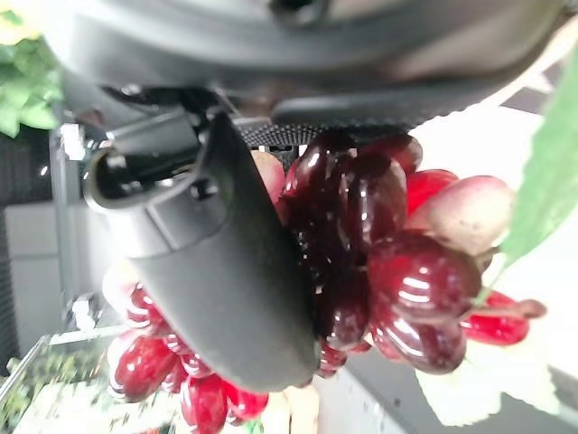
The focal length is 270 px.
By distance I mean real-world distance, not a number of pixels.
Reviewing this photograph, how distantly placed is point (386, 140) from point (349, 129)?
1.6cm

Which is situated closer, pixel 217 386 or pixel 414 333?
pixel 414 333

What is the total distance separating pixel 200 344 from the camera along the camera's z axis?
0.235 ft

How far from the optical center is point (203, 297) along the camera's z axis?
0.220 feet

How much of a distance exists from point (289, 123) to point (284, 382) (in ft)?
0.268

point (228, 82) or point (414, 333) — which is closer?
point (228, 82)

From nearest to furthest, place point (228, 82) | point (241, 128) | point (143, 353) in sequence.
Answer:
1. point (228, 82)
2. point (241, 128)
3. point (143, 353)

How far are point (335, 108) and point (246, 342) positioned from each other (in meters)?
0.064

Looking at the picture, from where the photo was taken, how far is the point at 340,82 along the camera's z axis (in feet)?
0.173

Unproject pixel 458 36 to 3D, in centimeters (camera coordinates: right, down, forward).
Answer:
(2.9, -3.1, 4.5)

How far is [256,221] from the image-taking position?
6.7cm

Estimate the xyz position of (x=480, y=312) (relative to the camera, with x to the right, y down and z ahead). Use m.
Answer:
(0.076, 0.034, 0.106)

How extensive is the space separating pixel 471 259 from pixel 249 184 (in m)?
0.064

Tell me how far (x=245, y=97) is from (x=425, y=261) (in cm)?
6.1

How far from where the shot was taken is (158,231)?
55mm

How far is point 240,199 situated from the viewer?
0.203 feet

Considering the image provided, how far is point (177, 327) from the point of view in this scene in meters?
0.072

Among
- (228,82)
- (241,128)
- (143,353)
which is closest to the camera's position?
(228,82)

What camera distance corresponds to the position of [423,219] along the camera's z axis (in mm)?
92

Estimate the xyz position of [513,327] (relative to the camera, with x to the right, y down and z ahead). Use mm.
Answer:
(91, 41, 107)

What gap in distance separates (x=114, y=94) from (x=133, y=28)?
0.044 feet

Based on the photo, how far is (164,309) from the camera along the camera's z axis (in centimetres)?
7.1
